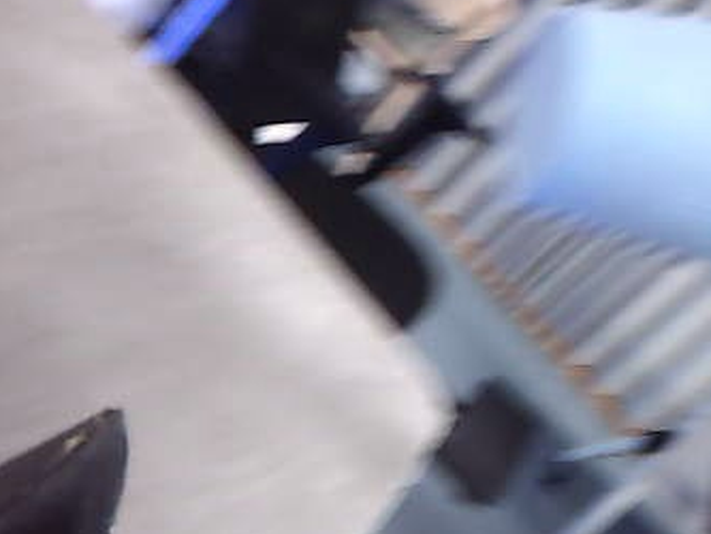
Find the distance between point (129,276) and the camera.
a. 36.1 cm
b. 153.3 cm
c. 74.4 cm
c.
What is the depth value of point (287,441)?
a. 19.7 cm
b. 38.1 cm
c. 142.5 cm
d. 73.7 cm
d.
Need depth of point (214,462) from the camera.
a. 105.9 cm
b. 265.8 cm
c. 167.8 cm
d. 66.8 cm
d.
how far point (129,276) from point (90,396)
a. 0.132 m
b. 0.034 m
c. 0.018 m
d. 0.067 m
a.
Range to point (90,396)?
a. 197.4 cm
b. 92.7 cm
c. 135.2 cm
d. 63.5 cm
d.
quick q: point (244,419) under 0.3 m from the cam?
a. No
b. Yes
a.
